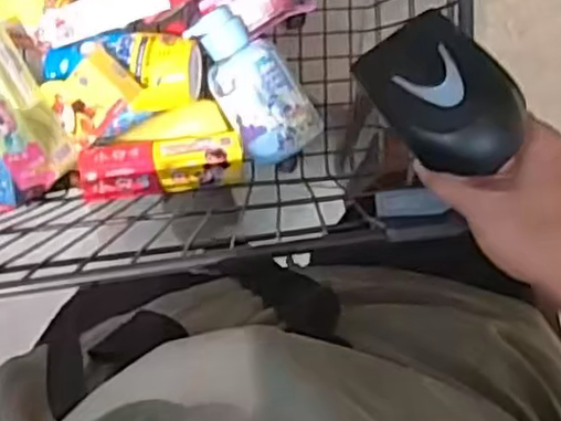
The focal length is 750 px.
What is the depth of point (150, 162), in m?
0.730
